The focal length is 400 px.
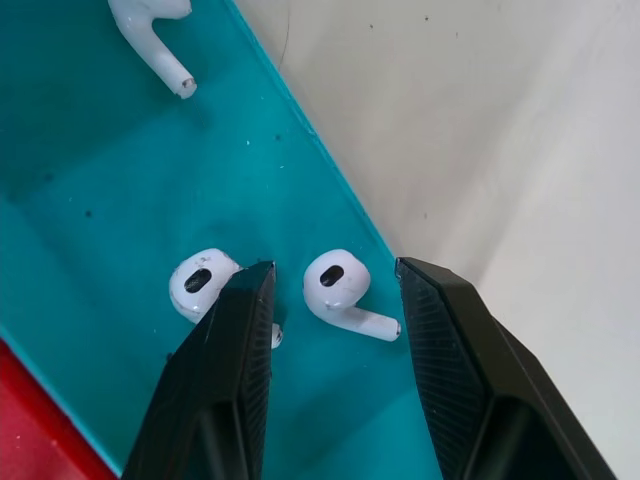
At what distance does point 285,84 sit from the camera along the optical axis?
11.4cm

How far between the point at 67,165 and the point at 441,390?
0.336 feet

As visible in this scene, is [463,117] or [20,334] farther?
[463,117]

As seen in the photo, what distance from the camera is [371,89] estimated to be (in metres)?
0.124

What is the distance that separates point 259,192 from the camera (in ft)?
0.372

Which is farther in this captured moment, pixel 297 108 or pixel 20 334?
pixel 297 108

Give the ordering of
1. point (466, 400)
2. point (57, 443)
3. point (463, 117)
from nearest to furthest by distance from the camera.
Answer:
point (466, 400) < point (57, 443) < point (463, 117)

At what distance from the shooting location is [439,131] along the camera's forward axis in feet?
0.424

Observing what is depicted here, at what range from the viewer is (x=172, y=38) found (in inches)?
4.05

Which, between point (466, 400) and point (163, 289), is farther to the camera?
point (163, 289)

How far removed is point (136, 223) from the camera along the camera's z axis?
10.6 centimetres

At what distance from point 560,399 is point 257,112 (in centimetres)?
9.6

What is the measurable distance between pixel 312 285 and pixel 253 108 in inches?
2.06

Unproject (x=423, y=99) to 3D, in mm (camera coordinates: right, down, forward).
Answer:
(35, -46, 127)

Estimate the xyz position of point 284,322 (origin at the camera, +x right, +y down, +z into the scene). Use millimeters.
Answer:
(-9, 24, 115)

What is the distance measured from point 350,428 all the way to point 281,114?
0.306 feet

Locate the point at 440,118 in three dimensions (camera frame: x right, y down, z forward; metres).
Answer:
(0.041, -0.040, 0.129)

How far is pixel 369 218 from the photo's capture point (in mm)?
122

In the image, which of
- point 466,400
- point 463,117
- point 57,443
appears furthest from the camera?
point 463,117

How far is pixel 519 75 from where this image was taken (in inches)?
5.24

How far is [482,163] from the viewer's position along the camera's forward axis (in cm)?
13.3

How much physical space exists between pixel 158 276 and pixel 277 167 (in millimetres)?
45
